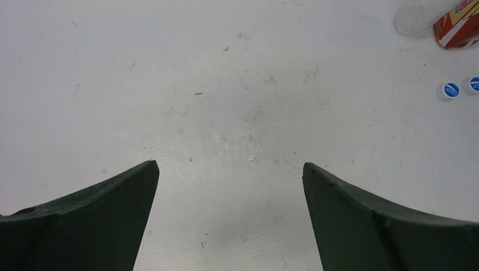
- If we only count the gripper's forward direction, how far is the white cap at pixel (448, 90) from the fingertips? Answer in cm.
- 23.9 centimeters
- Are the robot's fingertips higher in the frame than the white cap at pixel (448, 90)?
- no
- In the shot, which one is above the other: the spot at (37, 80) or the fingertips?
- the spot at (37, 80)
